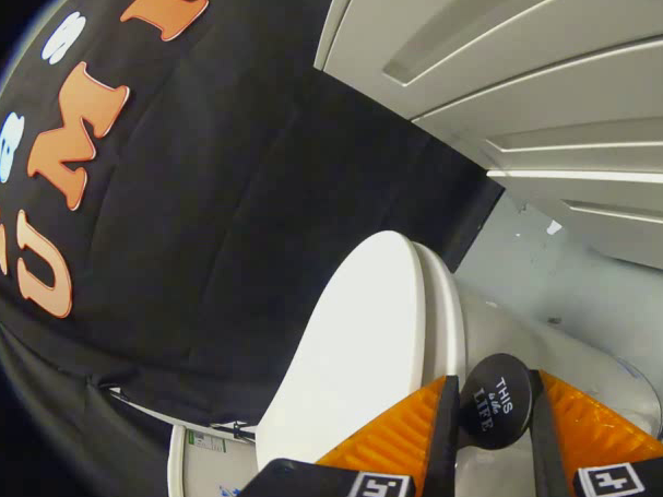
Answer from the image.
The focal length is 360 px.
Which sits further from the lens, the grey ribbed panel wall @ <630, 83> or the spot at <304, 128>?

the spot at <304, 128>

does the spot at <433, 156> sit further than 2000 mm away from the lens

nope

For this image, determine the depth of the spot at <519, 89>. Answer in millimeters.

about 208 mm

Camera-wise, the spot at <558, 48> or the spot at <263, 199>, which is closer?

the spot at <558, 48>

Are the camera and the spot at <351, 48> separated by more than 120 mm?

yep

